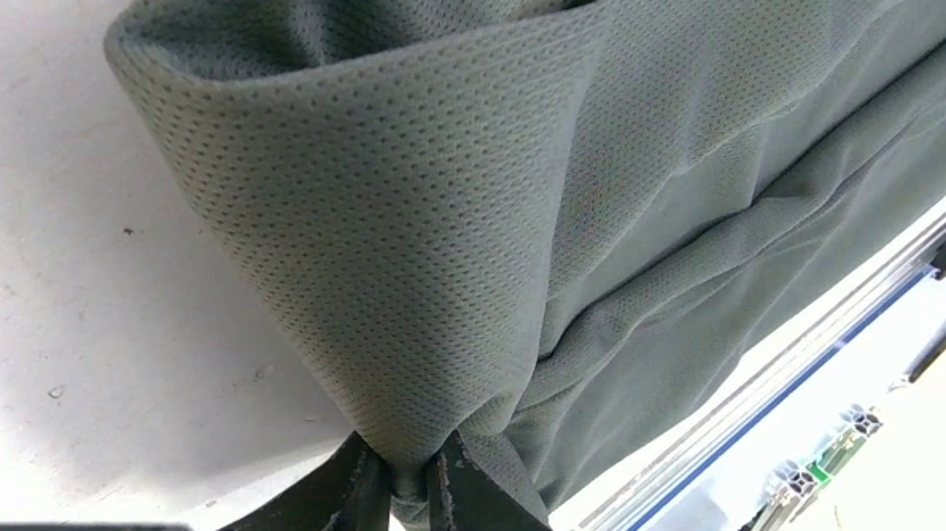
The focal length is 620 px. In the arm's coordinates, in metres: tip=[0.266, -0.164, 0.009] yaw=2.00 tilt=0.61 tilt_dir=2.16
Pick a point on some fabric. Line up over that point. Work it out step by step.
Fabric: pixel (520, 196)
Where the gripper would land: (399, 411)
Error right in the picture ≈ 0.006 m
Error up in the picture ≈ 0.072 m
Picture right, in the arm's axes = (cos(yaw), sin(yaw)) = (cos(2.00), sin(2.00)) = (-0.416, 0.909)
Picture up, in the arm's axes = (-sin(yaw), cos(yaw)) = (-0.909, -0.416)
Move = error right * picture right + error up * picture up = 0.006 * (-0.416, 0.909) + 0.072 * (-0.909, -0.416) = (-0.068, -0.024) m
Target = tip + move = (0.266, -0.164) + (-0.068, -0.024) = (0.198, -0.188) m
Distance to move = sqrt((-0.068)^2 + (-0.024)^2) = 0.072 m
Lined up already (within 0.02 m)? 0.072 >= 0.02, so no
